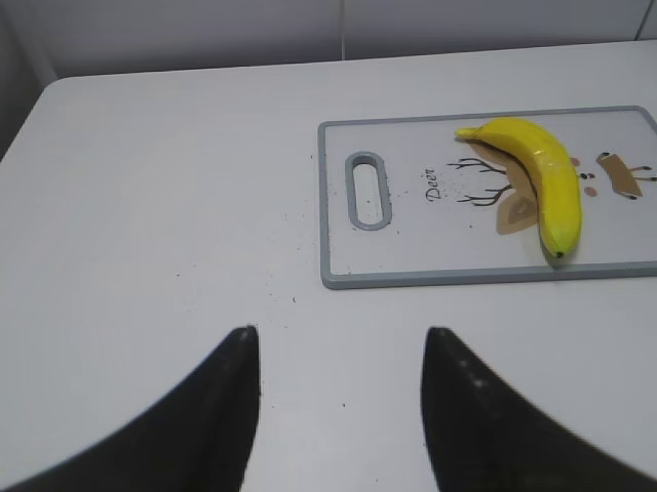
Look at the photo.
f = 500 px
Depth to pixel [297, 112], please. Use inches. 23.4 inches
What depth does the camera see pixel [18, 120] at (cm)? 69.4 centimetres
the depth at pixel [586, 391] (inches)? 14.1 inches
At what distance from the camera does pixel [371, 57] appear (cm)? 71.2 centimetres
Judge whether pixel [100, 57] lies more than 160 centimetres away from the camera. No
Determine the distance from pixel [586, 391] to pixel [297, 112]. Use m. 0.407 metres
